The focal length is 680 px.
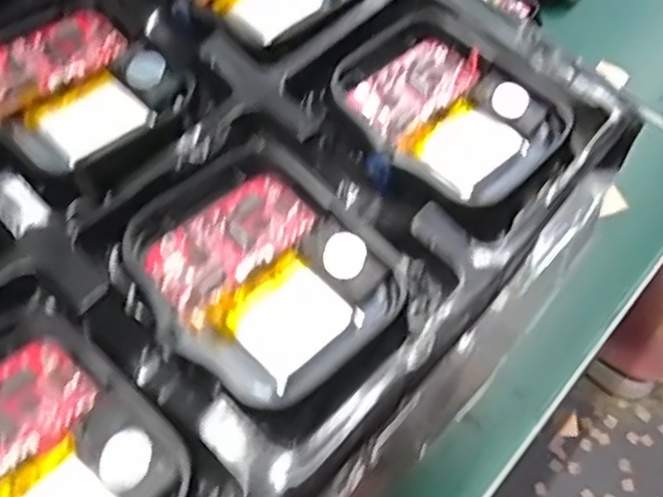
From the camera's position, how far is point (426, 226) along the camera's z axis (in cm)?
11.9

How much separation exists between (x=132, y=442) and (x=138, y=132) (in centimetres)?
6.1

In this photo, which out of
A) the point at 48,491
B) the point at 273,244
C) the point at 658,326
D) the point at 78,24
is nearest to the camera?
the point at 48,491

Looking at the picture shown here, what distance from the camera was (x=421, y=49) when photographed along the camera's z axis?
14.6 cm

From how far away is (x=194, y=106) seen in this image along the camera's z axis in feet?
0.44

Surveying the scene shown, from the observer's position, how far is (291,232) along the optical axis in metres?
0.12

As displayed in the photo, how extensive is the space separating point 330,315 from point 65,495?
49 mm

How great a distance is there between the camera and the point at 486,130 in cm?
13.8

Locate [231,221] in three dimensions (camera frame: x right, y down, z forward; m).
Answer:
(-0.018, -0.005, 0.122)

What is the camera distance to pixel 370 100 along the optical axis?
137mm

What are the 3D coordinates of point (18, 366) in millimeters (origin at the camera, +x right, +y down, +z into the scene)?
(-50, 19, 108)

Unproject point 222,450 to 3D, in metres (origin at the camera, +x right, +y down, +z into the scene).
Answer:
(-0.016, 0.030, 0.099)

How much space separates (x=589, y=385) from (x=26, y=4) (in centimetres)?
99.8

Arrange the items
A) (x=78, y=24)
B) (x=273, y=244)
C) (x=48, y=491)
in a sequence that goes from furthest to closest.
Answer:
1. (x=78, y=24)
2. (x=273, y=244)
3. (x=48, y=491)

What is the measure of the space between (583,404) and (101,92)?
97.9cm

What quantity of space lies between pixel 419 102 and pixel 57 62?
0.242 ft

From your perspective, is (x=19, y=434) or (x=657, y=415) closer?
(x=19, y=434)

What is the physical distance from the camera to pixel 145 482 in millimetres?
98

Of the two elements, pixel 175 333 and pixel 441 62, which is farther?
pixel 441 62

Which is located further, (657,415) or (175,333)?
(657,415)

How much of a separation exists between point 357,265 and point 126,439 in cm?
4.7

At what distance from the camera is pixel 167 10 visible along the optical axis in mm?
143

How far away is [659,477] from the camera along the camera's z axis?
95.0 cm
